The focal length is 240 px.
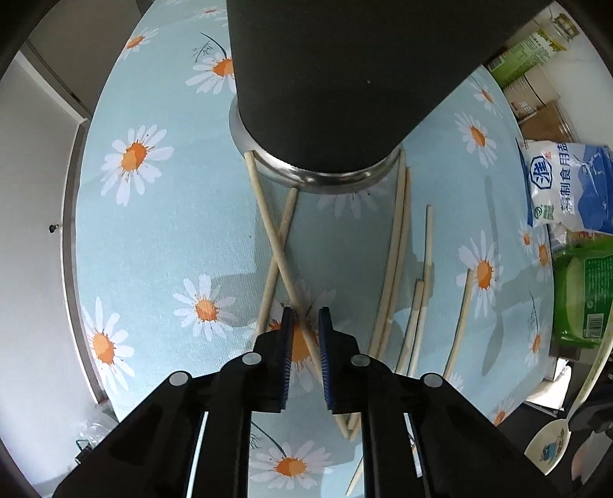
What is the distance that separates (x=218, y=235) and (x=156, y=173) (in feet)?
0.202

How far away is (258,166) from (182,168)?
49 millimetres

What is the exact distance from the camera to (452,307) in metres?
0.146

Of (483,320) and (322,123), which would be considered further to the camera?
(483,320)

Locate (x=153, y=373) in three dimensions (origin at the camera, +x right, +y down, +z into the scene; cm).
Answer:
(-9.9, 7.5, 11.4)

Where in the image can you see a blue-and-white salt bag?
(566, 184)

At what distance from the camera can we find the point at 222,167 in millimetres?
129

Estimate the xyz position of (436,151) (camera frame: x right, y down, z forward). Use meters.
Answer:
(0.101, -0.082, 0.153)

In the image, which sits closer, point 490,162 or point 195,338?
point 195,338

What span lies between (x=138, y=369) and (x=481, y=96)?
419mm

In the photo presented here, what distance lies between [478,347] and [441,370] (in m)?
0.044

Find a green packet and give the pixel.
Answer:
[582, 295]

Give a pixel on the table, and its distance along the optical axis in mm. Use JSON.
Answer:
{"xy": [153, 215], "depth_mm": 121}

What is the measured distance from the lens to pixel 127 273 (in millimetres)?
116

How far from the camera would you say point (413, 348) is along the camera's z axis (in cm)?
13.9

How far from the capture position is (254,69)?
0.209 feet

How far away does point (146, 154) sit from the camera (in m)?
0.121

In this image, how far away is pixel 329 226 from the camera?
0.447 feet

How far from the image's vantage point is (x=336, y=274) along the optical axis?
135 mm

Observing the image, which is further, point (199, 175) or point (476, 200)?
point (476, 200)

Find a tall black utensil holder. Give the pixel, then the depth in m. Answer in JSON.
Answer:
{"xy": [336, 84], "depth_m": 0.060}
